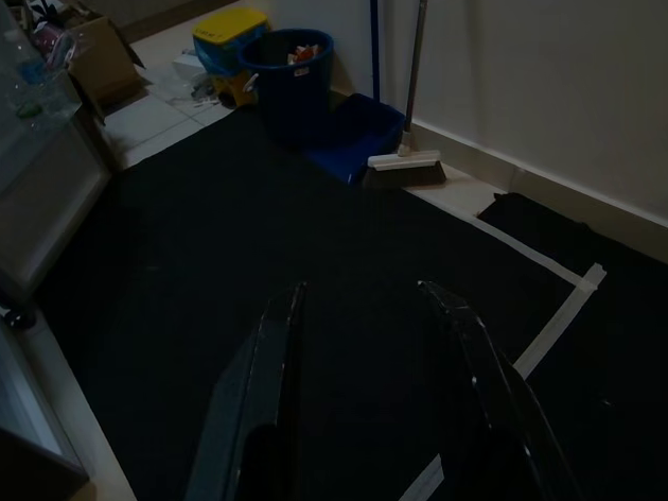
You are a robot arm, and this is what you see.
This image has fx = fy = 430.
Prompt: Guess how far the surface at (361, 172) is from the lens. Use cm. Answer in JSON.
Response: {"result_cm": 125.9}

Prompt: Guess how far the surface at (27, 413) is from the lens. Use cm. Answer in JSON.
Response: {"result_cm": 82.7}

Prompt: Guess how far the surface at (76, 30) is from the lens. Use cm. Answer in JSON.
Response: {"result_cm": 154.0}

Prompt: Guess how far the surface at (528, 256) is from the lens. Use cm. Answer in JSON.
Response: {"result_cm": 98.5}

